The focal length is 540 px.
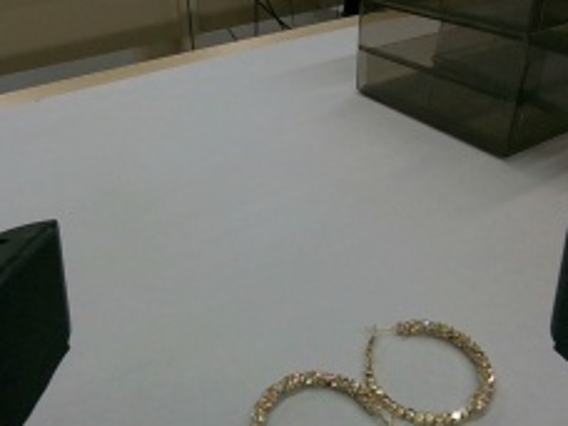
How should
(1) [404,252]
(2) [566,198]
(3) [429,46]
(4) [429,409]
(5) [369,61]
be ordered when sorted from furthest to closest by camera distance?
(5) [369,61] > (3) [429,46] > (2) [566,198] > (1) [404,252] > (4) [429,409]

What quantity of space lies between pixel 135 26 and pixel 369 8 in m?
1.521

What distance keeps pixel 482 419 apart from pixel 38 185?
10.39 inches

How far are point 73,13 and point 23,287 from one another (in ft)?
5.740

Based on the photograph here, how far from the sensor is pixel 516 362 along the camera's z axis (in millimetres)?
196

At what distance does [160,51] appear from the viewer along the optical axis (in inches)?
70.46

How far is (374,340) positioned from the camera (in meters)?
0.207

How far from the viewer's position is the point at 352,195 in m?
0.294

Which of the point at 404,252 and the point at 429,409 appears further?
the point at 404,252

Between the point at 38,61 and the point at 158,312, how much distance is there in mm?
1637

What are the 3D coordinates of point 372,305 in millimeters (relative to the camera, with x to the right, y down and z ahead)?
(36, 37, 222)

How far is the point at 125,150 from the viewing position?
1.153ft

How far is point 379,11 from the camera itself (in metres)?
0.359

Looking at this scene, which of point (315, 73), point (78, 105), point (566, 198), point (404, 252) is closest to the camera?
point (404, 252)

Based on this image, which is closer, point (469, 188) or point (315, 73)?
point (469, 188)

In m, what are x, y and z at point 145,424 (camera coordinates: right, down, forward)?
(-0.046, 0.070, 0.178)

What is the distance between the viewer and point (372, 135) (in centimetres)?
35.7

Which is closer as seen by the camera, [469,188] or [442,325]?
[442,325]

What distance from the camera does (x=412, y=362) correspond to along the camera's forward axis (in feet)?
0.648

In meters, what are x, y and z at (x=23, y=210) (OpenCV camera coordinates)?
(-0.144, -0.001, 0.292)

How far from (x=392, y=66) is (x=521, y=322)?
8.45 inches

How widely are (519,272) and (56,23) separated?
1676mm

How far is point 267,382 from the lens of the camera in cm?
19.1
